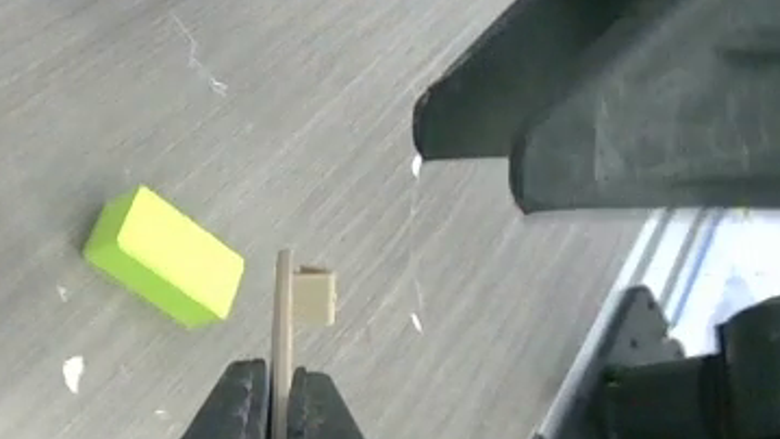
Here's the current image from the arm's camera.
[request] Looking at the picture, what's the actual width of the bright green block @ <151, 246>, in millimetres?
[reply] Approx. 32 millimetres.
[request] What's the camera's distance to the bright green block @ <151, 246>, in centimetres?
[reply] Approx. 32.2 centimetres.
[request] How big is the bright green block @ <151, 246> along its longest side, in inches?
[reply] Approx. 2.2 inches.
